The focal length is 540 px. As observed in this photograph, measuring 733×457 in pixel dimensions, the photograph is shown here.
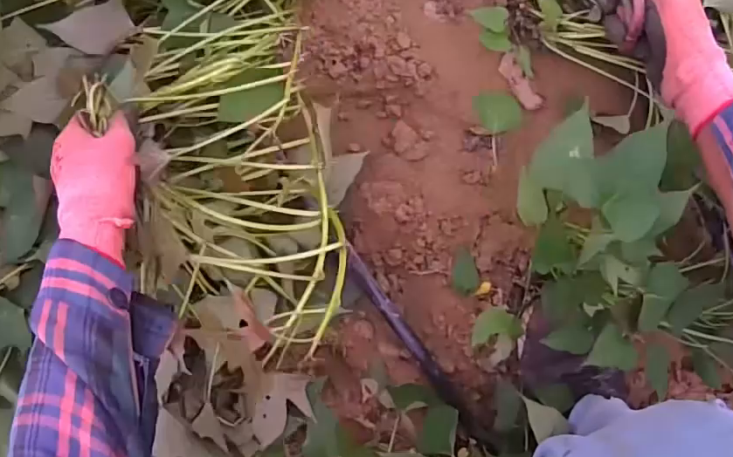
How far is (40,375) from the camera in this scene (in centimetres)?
27.1

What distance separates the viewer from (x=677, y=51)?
0.332 meters

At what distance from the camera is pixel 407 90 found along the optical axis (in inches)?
21.13

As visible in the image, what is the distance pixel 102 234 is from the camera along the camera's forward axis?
33.7 cm

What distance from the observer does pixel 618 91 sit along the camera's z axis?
1.588ft

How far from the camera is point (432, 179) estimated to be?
1.768ft

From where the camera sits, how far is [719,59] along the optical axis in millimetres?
328

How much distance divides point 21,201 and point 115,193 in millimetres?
125

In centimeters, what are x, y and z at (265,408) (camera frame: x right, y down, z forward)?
(-9.8, 17.4, 49.9)

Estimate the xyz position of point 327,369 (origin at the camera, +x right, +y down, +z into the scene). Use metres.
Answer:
(-0.041, 0.149, 0.559)

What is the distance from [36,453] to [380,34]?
46.1 cm

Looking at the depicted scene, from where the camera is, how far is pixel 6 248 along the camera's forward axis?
15.51 inches

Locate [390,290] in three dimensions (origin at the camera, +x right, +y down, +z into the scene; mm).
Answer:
(26, 66, 581)

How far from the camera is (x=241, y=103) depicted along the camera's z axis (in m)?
0.442
